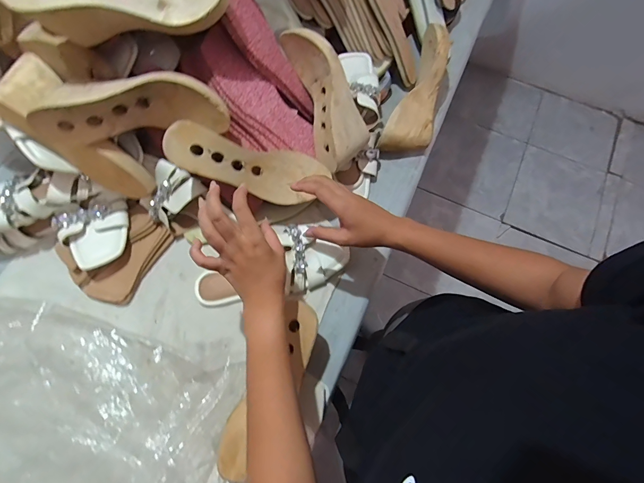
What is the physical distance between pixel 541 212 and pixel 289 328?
4.484 feet

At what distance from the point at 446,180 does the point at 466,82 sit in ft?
1.502

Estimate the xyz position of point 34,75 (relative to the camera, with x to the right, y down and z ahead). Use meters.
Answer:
(-0.373, -0.215, 0.442)

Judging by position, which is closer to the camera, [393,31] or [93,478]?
[93,478]

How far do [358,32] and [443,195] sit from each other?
98.6cm

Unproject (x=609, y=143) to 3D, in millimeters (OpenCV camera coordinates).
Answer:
(1205, -410, 1428)

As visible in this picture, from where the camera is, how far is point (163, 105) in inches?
18.06

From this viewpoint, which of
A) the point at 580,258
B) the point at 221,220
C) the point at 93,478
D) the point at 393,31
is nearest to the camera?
the point at 221,220

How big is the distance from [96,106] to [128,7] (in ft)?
0.396

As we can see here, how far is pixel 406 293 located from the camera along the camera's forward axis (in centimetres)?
127.8

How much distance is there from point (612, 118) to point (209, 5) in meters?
1.791

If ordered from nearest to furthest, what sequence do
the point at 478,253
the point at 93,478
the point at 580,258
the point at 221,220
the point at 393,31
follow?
the point at 221,220
the point at 478,253
the point at 93,478
the point at 393,31
the point at 580,258

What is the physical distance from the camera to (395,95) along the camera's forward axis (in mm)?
658

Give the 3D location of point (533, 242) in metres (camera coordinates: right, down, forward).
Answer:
(0.854, 0.006, 1.379)

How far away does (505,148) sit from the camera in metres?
1.482

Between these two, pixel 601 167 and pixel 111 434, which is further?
pixel 601 167

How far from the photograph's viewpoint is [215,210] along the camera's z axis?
1.160 feet

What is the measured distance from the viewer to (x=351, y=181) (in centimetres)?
58.1

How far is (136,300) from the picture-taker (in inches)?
21.00

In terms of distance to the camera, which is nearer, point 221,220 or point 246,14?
point 221,220

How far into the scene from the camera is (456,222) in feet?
4.665

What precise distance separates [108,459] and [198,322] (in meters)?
0.205

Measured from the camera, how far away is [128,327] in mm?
517
